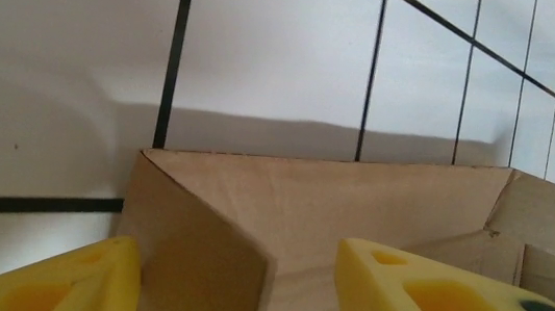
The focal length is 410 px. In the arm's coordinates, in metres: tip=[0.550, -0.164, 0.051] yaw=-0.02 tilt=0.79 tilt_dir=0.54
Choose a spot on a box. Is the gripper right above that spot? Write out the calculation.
Box: at (216, 242)
Spot straight below the gripper: (157, 216)
Error right in the image ≈ -0.011 m, ignoring height (the point only appears right of the landing spot because of the viewpoint)
Error up in the image ≈ 0.008 m, ignoring height (the point only appears below the landing spot because of the viewpoint)
Image right, in the arm's axes = (cos(yaw), sin(yaw)) = (cos(-0.02), sin(-0.02)) = (1.000, -0.020)
Image up, in the arm's axes = (-sin(yaw), cos(yaw)) = (0.020, 1.000)
Move = error right × image right + error up × image up = -0.011 × (1.000, -0.020) + 0.008 × (0.020, 1.000) = (-0.011, 0.008) m
Goal = tip + move = (0.550, -0.164) + (-0.011, 0.008) = (0.539, -0.156) m
Distance to move = √((-0.011)² + 0.008²) = 0.014 m
Lined up (within 0.02 m)? 0.014 < 0.02, so yes
